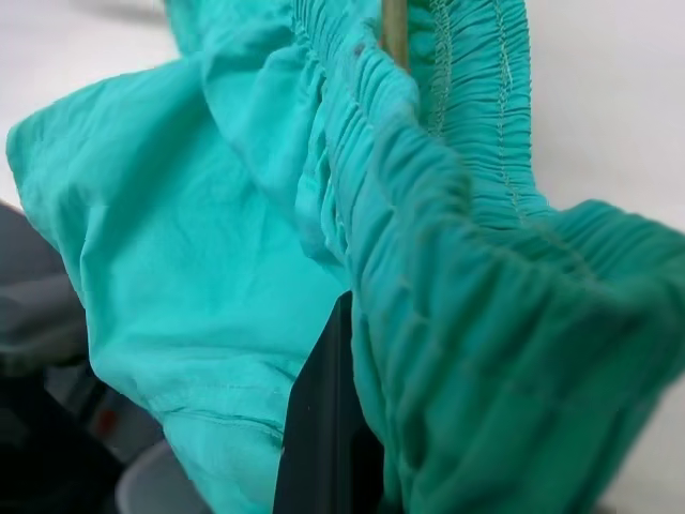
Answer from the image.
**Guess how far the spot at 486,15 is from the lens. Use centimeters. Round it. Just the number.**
14

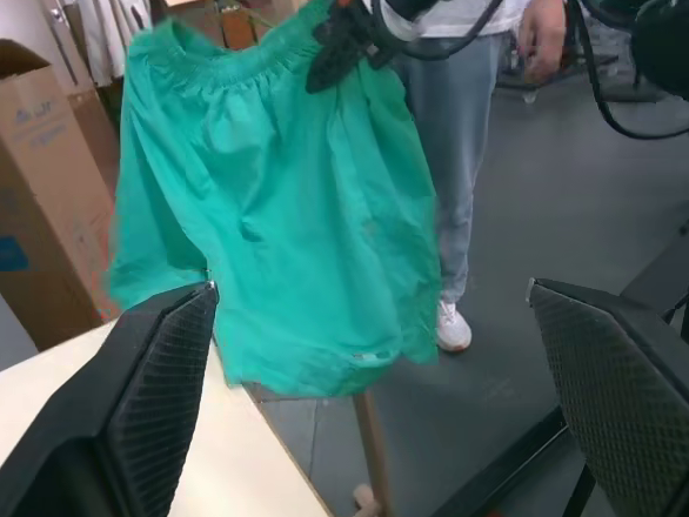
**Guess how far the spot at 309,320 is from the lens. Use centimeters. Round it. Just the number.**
40

